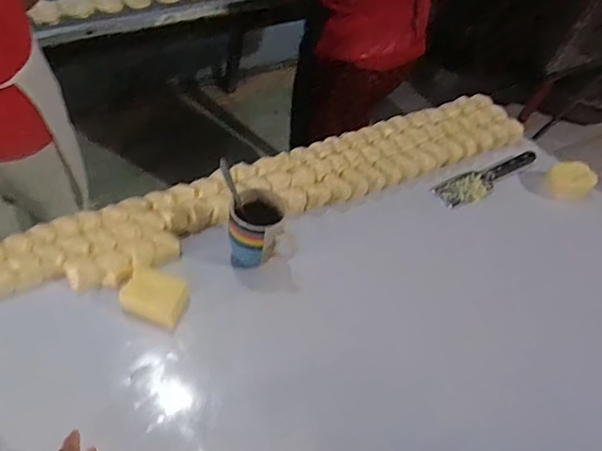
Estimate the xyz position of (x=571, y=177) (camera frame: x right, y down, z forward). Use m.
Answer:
(0.480, -0.077, 0.985)

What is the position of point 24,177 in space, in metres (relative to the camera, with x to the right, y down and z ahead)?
(-0.615, -0.110, 0.965)

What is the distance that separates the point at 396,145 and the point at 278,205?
0.349m

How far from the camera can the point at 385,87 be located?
137.0cm

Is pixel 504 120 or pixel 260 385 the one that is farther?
pixel 504 120

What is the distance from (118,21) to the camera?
3.938 ft

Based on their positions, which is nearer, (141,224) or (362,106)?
(141,224)

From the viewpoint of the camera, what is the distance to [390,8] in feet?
4.209

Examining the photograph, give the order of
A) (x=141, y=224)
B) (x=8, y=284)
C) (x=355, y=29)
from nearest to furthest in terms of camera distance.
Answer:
(x=8, y=284), (x=141, y=224), (x=355, y=29)

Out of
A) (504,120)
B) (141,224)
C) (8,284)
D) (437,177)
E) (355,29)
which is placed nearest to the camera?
(8,284)

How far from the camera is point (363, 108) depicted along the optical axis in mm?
1444

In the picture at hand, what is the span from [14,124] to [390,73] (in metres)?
0.933

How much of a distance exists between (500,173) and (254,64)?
1.697 meters

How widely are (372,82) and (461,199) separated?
1.827 ft

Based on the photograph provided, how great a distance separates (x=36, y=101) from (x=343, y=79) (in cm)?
83.5

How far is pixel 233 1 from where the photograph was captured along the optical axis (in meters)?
1.350

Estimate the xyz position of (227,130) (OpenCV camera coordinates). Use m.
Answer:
(-0.361, -0.437, 2.260)

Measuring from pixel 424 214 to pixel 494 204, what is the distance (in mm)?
132

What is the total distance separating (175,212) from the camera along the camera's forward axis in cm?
74.4

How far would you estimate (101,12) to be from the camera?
1.200 m

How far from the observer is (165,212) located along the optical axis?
0.742 m

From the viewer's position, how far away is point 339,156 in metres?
0.921
